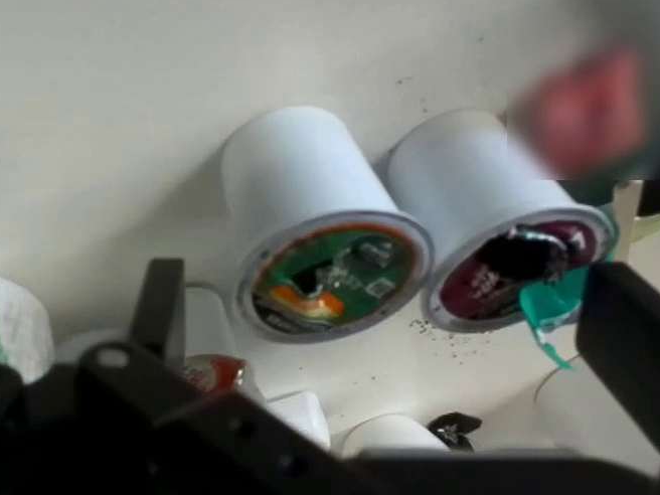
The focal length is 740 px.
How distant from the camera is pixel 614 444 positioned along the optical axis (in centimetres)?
33.9

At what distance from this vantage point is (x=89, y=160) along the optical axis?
0.179 meters

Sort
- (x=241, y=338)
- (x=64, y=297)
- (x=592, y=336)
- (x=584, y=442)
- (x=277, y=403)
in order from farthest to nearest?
(x=584, y=442)
(x=277, y=403)
(x=241, y=338)
(x=64, y=297)
(x=592, y=336)

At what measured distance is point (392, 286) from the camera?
0.185 metres

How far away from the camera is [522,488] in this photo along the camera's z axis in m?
0.095

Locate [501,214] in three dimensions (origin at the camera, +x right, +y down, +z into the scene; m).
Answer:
(0.040, -0.008, 0.179)

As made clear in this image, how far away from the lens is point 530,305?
20.4cm

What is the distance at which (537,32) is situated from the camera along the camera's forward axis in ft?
0.640

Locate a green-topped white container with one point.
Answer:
(320, 213)

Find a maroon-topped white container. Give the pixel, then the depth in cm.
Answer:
(489, 208), 18.2 cm

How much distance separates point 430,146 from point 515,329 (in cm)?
13.6

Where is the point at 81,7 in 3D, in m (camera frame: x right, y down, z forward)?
(-0.052, -0.051, 0.149)

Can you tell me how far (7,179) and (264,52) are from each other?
0.233 feet

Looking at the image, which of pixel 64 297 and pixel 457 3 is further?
pixel 64 297

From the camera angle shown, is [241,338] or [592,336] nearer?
[592,336]

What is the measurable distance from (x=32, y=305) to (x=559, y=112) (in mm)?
159

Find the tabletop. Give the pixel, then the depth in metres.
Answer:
(13,52), 0.151 metres

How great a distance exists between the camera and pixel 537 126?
219 mm

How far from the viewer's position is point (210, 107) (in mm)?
179

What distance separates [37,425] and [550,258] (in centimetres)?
13.3
